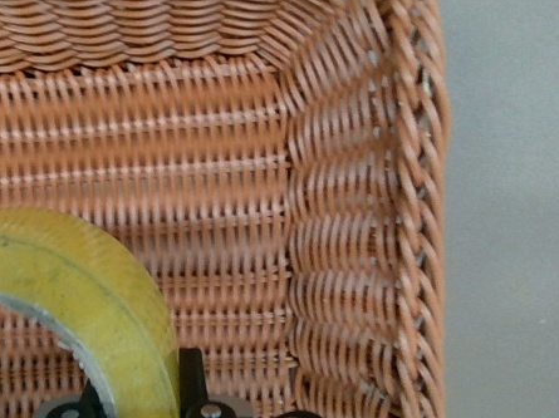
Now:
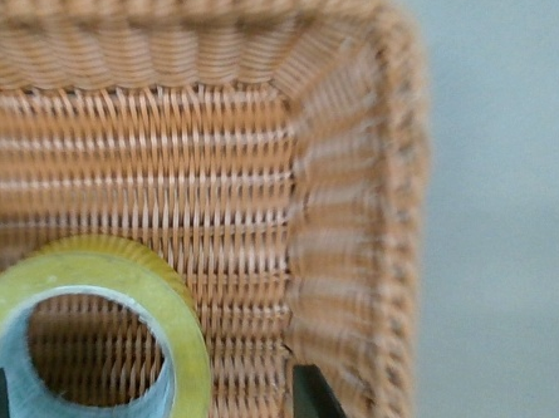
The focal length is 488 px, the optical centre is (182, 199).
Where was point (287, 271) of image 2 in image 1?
[288, 268]
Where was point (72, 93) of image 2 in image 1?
[32, 76]
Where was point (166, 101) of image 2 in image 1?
[138, 78]
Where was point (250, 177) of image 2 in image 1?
[239, 161]
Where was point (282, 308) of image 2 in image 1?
[284, 311]
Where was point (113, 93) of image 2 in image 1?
[78, 73]
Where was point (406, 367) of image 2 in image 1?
[436, 374]
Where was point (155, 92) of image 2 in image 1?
[125, 69]
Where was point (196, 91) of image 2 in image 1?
[172, 66]
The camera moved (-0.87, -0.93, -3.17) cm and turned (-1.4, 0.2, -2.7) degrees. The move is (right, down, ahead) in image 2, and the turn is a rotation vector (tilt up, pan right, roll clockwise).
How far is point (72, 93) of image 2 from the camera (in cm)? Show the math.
Same point in image 1: (32, 76)
Lens distortion: small
With the camera's turn undone = (32, 76) rotated by (1.4, -0.2, 2.7) degrees = (35, 56)
Shift in x = 35 − 72 = -37 px
Pixels from centre = 35 − 182 = -147 px
Depth = (focal length × move right − pixels from centre × move ahead) ÷ shift = (488 × (-0.87) − (-147) × (-3.17)) ÷ (-37) = (-424.56 − 465.99) ÷ (-37) = -890.55 ÷ (-37) = 24.1 cm
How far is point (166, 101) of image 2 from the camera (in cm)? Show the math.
Same point in image 1: (138, 78)
Lens distortion: small
With the camera's turn undone = (138, 78) rotated by (1.4, -0.2, 2.7) degrees = (142, 63)
Shift in y = 63 − 101 = -38 px
Pixels from centre = 63 − 199 = -136 px
Depth = (focal length × move down − pixels from centre × move ahead) ÷ shift = (488 × (-0.93) − (-136) × (-3.17)) ÷ (-38) = (-453.84 − 431.12) ÷ (-38) = -884.96 ÷ (-38) = 23.3 cm
